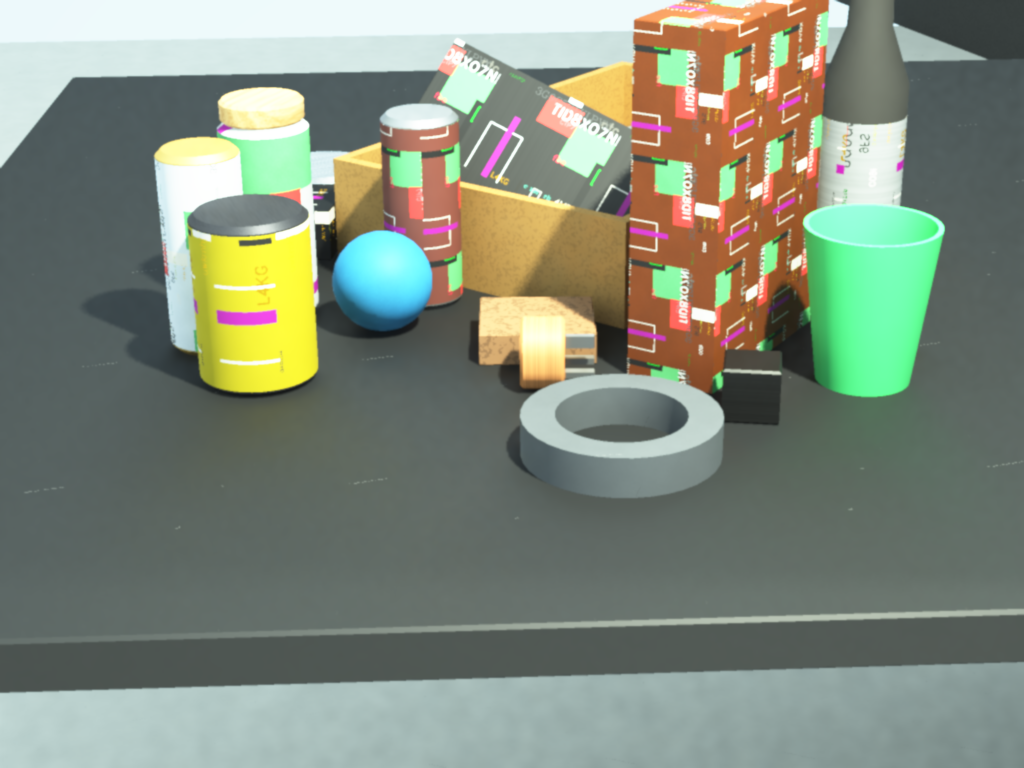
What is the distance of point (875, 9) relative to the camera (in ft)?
3.935

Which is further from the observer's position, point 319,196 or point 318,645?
point 319,196

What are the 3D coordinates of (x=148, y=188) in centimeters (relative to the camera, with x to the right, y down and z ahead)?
(-30.8, -16.6, 148.9)

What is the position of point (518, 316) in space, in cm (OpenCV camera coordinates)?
(0.4, -4.4, 114.7)

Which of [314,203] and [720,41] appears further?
[314,203]

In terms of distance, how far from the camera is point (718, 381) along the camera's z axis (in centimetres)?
108.3

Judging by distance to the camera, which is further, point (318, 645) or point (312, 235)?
point (312, 235)

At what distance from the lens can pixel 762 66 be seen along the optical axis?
104.1 cm

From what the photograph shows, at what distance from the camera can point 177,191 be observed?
3.604 ft

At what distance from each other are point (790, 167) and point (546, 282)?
0.640 feet

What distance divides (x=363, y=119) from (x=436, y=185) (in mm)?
529

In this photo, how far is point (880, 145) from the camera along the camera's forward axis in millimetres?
1223

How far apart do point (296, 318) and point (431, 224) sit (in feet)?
0.513

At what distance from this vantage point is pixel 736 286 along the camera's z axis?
3.530ft

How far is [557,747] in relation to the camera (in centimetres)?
207.8

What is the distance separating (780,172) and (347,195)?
1.163 feet

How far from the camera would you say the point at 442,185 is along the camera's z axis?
3.885ft
